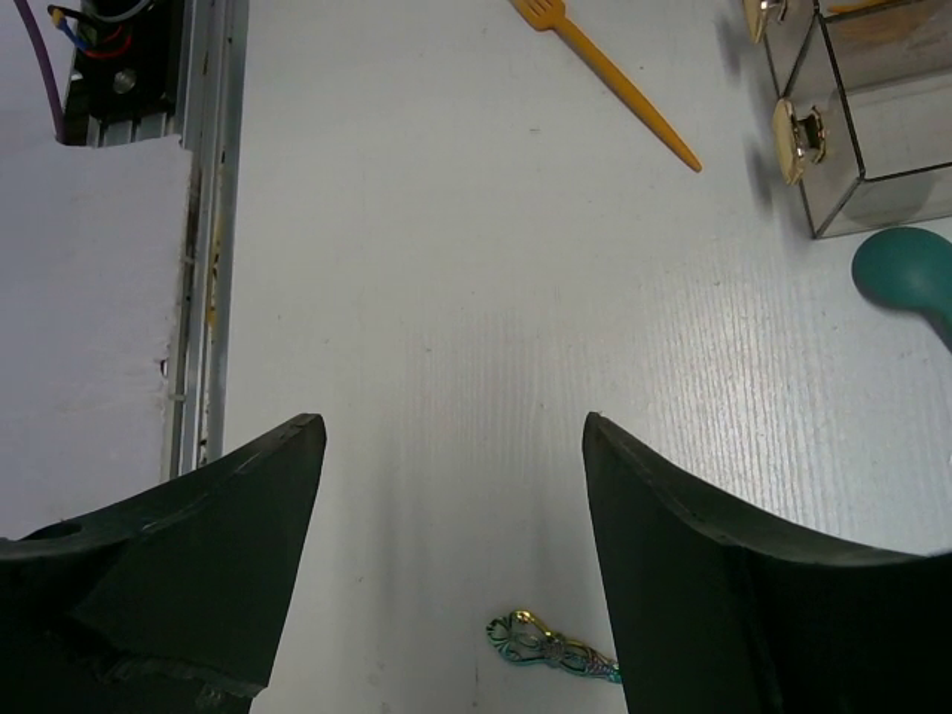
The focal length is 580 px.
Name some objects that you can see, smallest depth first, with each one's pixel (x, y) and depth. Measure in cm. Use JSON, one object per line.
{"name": "teal spoon", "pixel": [909, 269], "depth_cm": 26.8}
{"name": "clear glass box", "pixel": [863, 113], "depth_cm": 29.8}

